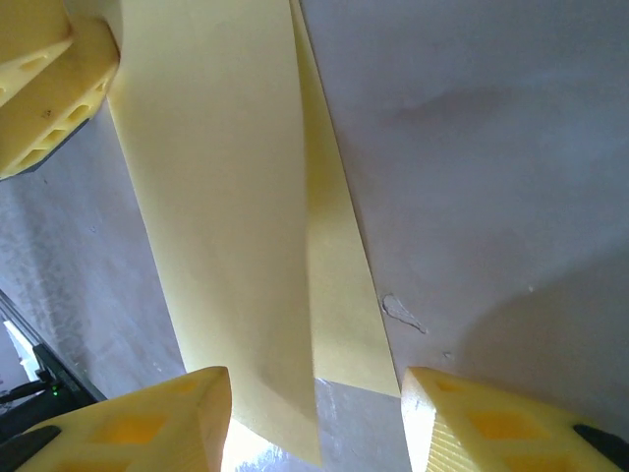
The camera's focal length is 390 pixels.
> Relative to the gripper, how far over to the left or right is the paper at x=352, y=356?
1 cm to the right
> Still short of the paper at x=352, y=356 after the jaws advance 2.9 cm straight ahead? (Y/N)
N
